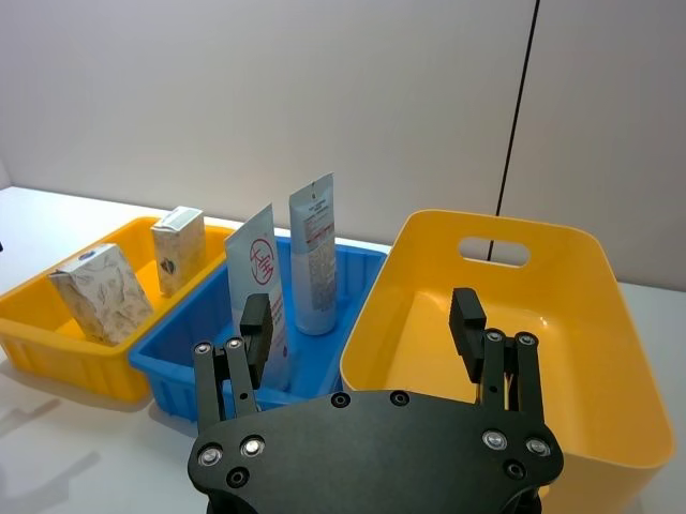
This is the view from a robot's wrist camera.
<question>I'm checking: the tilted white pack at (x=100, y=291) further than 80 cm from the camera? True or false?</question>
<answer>False.</answer>
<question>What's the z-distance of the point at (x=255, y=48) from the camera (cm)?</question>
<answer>54.1</answer>
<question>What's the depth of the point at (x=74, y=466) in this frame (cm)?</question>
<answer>33.8</answer>
